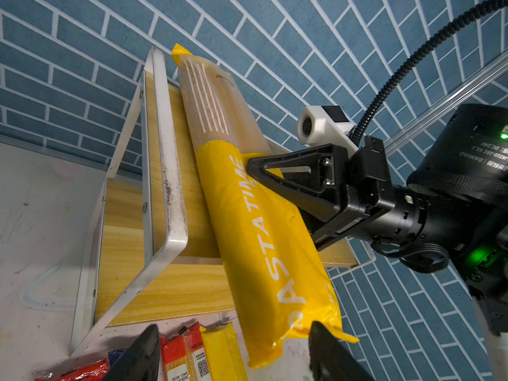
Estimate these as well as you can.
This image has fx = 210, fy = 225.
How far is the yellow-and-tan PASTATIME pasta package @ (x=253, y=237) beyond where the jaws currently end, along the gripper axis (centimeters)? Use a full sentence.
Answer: The approach-axis offset between the TCP and the yellow-and-tan PASTATIME pasta package @ (x=253, y=237) is 4.2cm.
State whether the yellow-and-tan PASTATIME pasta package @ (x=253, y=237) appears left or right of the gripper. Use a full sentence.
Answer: The yellow-and-tan PASTATIME pasta package @ (x=253, y=237) is positioned to the gripper's right.
